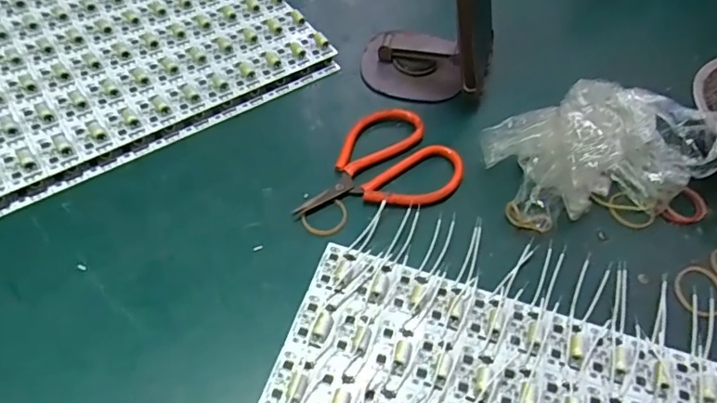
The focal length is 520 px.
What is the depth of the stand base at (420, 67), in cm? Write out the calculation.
Edge pixels: (360, 63), (462, 79)
Actual span ≈ 8.1 cm
Span in the image = √((462 - 360)² + (79 - 63)²) = 103 px
Distance from the camera = focal length · actual span / span in the image = 520 · 8.1 / 103 = 40.9 cm
